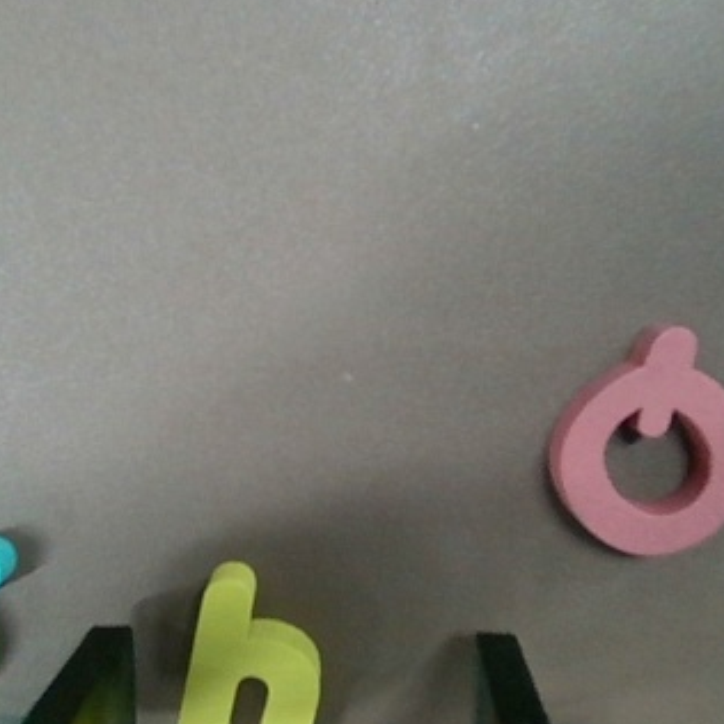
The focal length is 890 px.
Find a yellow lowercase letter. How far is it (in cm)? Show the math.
Pixel: (250, 670)
Endpoints: (191, 657), (321, 683)
Size in pixels = √((321 − 191)² + (683 − 657)²) = 133 px
Real size ≈ 2.3 cm
Distance from the camera = focal length × real size / size in pixels = 890 × 2.3 / 133 = 15.4 cm
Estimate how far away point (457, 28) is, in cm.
14.7
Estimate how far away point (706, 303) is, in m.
0.153
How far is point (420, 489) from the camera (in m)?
0.156
